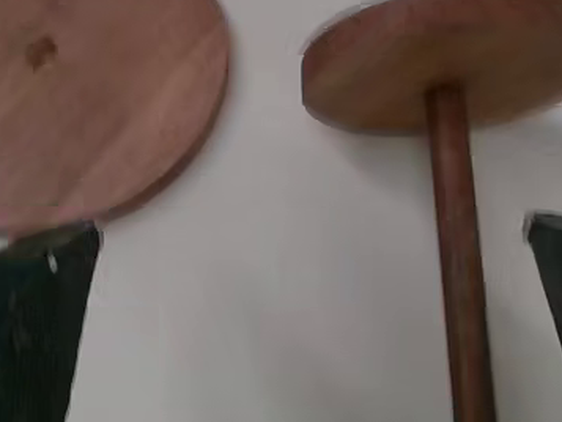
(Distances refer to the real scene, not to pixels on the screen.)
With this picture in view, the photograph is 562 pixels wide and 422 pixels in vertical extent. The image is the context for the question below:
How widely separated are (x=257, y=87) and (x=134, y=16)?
2.32 inches

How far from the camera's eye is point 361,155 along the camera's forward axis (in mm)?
237

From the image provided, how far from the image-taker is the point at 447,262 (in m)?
0.18

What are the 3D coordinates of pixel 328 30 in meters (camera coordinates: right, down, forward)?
(0.014, -0.052, 0.179)

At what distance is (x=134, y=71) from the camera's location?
0.24 metres

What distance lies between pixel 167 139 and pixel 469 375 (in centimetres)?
13.2

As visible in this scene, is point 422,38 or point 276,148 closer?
point 422,38

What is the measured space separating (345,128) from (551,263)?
0.13 meters

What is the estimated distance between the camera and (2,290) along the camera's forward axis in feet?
0.23

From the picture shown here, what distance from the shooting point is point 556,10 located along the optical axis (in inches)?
6.17

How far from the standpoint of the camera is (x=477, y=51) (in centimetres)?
16.7

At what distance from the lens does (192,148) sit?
0.23 metres

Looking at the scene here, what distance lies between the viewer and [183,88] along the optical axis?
0.785 feet

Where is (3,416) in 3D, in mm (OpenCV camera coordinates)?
(-28, 21, 64)

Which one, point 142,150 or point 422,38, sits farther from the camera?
point 142,150

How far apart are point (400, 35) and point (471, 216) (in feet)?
0.19

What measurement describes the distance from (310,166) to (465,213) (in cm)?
7.1

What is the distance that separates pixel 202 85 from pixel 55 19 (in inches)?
2.73

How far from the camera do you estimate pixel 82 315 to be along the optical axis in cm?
9.2

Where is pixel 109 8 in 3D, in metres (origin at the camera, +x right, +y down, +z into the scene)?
(-0.071, -0.084, 0.252)

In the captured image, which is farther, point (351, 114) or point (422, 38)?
point (351, 114)
